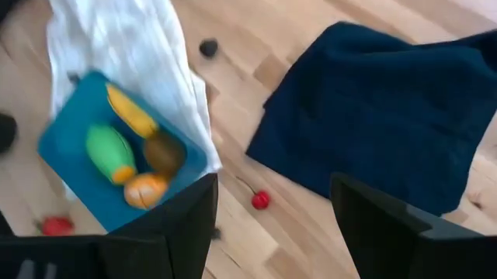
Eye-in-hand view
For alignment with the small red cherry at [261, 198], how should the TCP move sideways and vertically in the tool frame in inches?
0.1 left, 4.5 down

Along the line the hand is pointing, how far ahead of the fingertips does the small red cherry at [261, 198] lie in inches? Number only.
6.3

